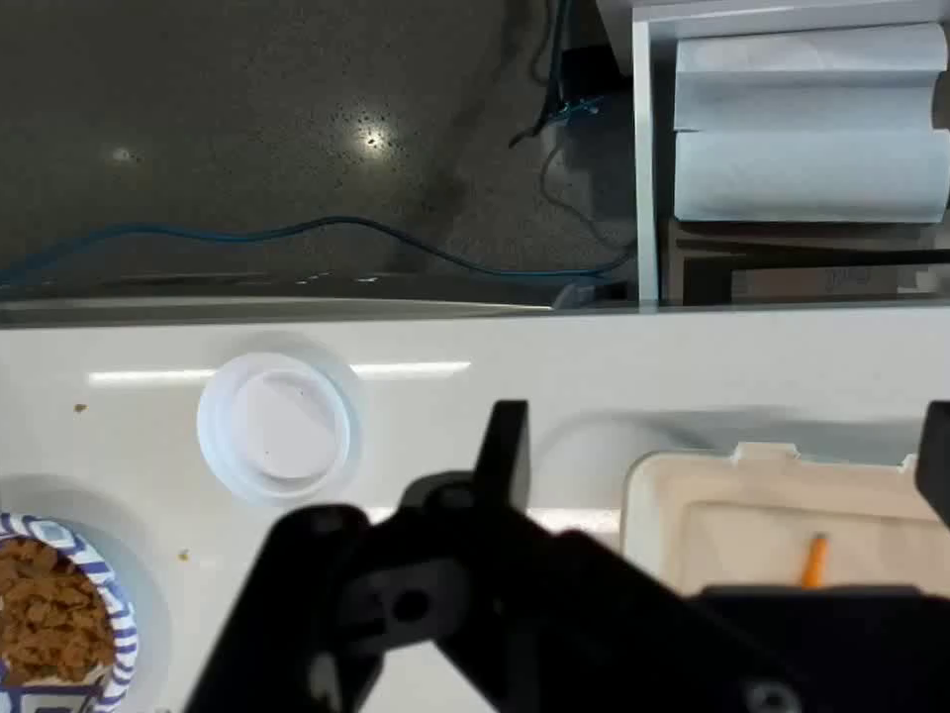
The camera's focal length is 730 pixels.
Q: width of the white lid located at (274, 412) less than 4 centimetres?
A: No.
Q: Should the white lid be slid right or left to be centred horizontally, assuming the camera doesn't move?
A: Right.
